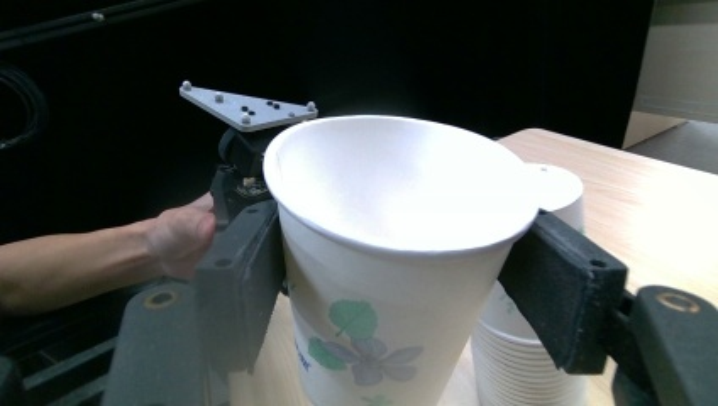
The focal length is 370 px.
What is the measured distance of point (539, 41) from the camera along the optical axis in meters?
1.245

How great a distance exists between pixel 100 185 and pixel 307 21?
2.265 feet

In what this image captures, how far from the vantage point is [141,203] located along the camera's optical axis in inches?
39.25

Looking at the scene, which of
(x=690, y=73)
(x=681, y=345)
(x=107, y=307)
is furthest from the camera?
(x=690, y=73)

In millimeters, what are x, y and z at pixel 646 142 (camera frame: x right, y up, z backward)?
(1399, 291, -1776)

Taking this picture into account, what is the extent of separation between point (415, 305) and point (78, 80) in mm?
1067

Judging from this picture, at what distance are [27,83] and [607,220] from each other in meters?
1.140

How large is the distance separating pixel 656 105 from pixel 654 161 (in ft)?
4.109

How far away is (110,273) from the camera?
317 millimetres

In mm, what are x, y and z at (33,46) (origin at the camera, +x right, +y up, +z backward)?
(-712, 342, -801)

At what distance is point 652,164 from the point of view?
19.79 inches

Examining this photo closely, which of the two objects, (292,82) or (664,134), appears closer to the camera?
(292,82)

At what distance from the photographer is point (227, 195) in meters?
0.255

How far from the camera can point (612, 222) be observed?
42.3 cm

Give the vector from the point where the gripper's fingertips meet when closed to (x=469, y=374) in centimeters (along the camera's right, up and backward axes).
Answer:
(8.3, -13.6, -19.1)

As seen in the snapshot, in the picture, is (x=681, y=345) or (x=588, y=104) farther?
(x=588, y=104)

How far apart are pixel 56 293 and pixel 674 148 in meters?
2.220

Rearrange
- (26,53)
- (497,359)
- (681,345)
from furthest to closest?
(26,53)
(497,359)
(681,345)

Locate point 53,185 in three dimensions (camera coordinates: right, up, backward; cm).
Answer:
(-76.6, 4.4, -91.7)

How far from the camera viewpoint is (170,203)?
1022mm

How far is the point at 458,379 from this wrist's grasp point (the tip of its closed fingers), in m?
0.246

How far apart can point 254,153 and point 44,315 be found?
295mm

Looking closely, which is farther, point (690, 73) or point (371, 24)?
point (690, 73)

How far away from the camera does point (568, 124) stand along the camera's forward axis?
1.325 m

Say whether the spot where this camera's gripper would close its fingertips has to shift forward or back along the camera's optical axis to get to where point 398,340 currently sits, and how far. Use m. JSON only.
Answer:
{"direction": "back", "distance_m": 0.036}

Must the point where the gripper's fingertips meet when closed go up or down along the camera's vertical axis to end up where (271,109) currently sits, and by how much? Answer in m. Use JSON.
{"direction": "up", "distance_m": 0.070}

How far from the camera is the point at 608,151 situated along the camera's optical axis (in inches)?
22.21
